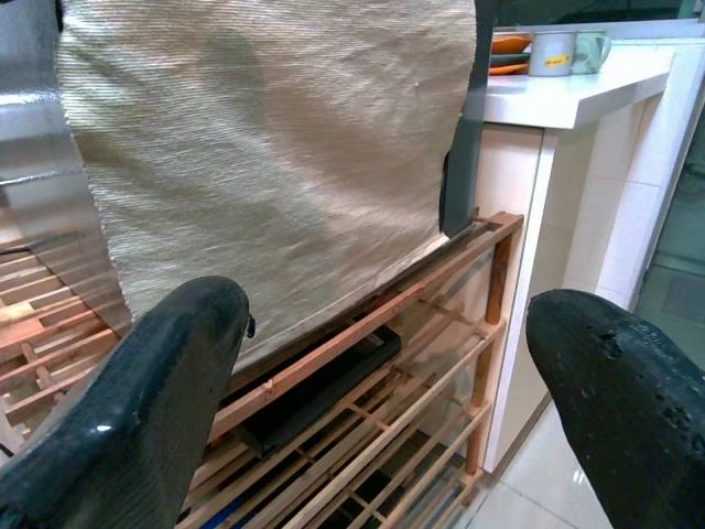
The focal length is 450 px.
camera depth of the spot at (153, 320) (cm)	7
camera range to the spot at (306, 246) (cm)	34
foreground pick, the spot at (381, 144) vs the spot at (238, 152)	spot at (238, 152)
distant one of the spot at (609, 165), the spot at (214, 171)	spot at (609, 165)
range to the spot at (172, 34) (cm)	23
